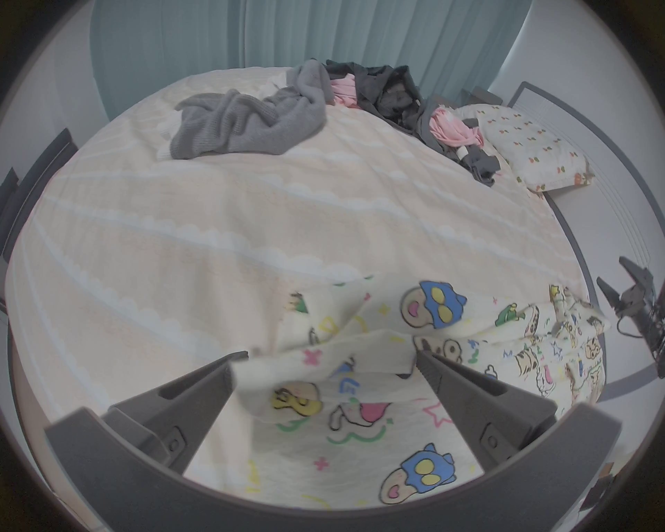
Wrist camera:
Pixel (227, 195) — depth (m)? 0.14m
Could you tell me how far apart pixel (182, 200) and pixel (234, 205) really are (m)? 0.06m
Depth estimate for pixel (425, 199), please. Answer in m. 0.19m
If I'm looking through this camera, how far away is pixel (376, 122) (m)? 0.29m
Of the two, pixel (441, 140) and pixel (182, 200), which is closest to the camera? Pixel (182, 200)
